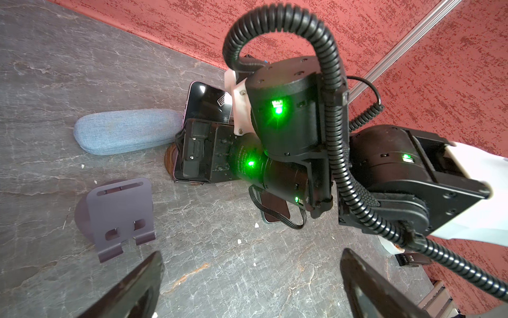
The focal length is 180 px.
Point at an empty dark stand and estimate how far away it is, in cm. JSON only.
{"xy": [121, 217], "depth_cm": 20.7}
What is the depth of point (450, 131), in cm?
59.6
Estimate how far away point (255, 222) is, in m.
0.351
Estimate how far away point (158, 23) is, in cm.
47.4
